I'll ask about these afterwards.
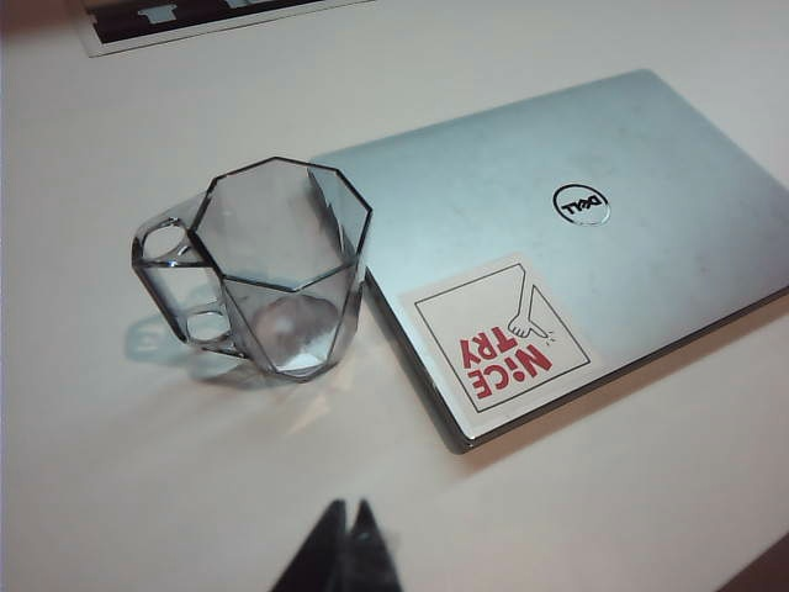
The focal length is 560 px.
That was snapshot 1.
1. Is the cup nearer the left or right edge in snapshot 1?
left
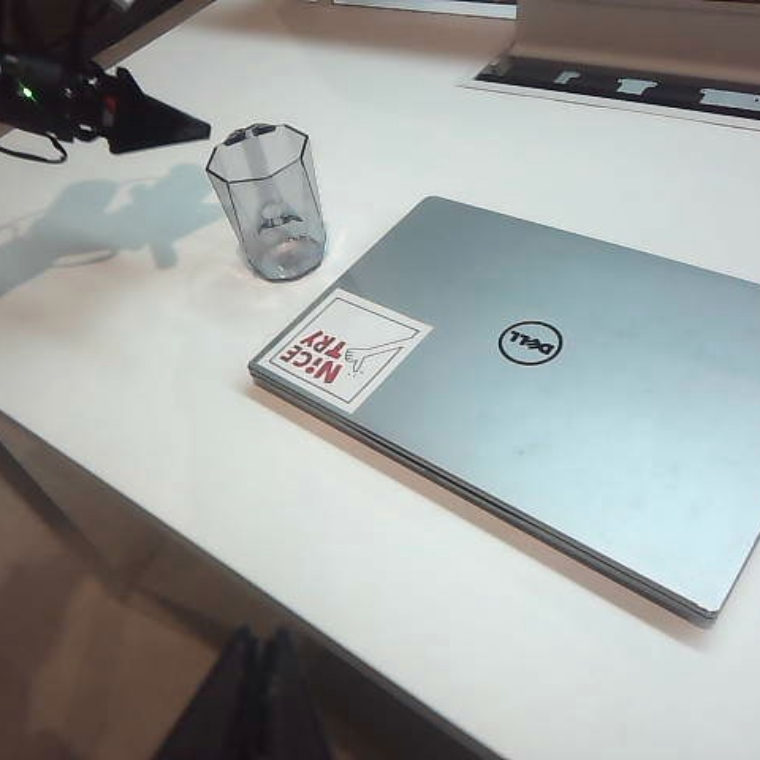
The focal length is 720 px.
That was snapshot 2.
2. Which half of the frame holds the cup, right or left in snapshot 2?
left
